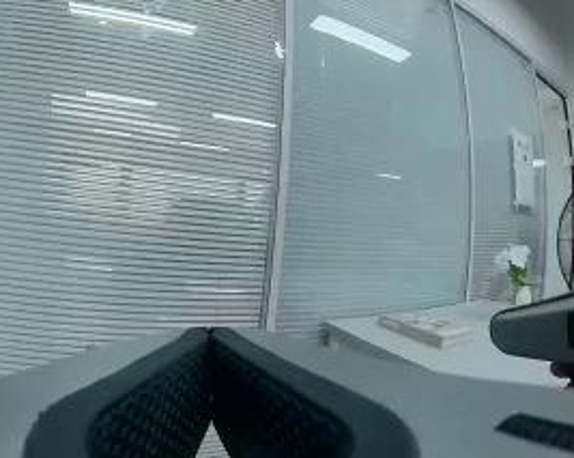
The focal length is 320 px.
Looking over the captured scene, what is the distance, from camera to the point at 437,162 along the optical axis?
1.337 m

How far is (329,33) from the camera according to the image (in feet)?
3.422

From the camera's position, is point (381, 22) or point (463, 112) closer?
point (381, 22)

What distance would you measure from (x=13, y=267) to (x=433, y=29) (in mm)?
1894

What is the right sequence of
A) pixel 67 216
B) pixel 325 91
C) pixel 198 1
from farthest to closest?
pixel 325 91, pixel 198 1, pixel 67 216

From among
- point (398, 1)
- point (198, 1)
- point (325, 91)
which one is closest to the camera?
point (198, 1)

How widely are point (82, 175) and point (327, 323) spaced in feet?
2.738

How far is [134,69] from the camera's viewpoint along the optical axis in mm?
706

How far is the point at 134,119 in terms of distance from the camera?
71.8 centimetres

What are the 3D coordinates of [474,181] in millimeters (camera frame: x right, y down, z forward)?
(894, -197, 1489)

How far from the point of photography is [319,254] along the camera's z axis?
1029 millimetres

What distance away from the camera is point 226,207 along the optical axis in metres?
0.868

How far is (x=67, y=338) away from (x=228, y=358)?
0.785 meters

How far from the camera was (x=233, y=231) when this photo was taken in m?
0.882

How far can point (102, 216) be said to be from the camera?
69.4cm

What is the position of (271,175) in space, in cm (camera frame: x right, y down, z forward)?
(-4.1, -15.4, 93.2)

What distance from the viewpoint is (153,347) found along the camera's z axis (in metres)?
0.089

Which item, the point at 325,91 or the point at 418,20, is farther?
the point at 418,20

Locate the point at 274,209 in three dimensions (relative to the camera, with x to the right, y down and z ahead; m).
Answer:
(-0.036, -0.055, 0.943)

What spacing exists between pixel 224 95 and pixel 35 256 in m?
0.652

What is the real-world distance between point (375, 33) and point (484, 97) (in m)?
0.839

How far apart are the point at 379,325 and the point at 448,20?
5.040 ft

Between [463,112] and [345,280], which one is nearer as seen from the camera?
[345,280]
